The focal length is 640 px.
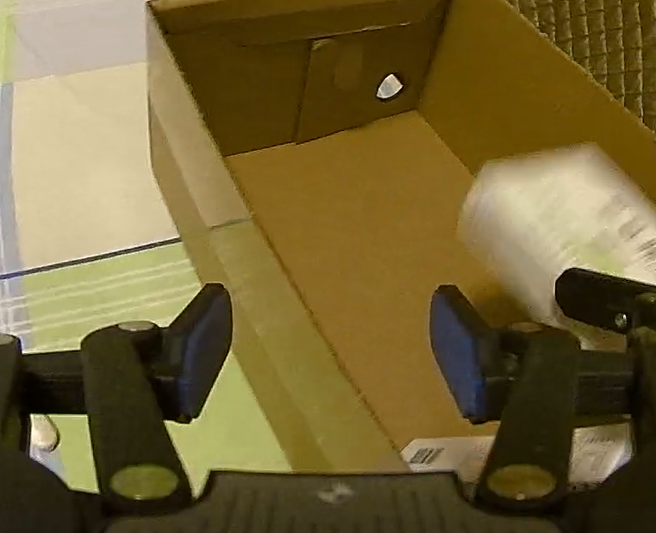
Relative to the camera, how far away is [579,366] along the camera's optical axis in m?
0.094

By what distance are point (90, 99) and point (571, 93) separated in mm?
324

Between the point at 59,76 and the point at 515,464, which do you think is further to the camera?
the point at 59,76

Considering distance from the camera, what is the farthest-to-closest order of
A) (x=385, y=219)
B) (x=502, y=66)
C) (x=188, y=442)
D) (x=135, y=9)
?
(x=135, y=9) → (x=385, y=219) → (x=502, y=66) → (x=188, y=442)

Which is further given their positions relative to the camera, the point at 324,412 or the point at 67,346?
the point at 67,346

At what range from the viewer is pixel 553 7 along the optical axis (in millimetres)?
791

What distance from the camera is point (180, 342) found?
11.2 centimetres

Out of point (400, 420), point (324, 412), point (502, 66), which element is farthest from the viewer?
point (502, 66)

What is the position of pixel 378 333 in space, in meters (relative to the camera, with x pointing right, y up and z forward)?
(0.028, -0.038, 0.362)

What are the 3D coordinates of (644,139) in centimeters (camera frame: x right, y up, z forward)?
(16.5, 6.1, 30.3)

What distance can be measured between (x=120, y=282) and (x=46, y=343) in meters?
0.056

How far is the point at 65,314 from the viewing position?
0.332 meters

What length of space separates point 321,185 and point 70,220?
0.532 ft

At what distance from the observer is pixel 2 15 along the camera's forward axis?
1.526ft

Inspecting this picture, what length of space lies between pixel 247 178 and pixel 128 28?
0.625 ft

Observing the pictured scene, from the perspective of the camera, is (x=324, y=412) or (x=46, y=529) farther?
(x=324, y=412)

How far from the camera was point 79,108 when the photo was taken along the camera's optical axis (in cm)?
42.1

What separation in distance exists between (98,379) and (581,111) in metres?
0.320

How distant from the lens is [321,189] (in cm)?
41.7

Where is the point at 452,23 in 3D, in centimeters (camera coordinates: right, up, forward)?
(8.4, 16.2, 40.6)

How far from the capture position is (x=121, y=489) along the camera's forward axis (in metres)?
0.065

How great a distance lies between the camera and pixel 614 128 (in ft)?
1.046

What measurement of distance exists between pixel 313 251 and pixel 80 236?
0.140 meters
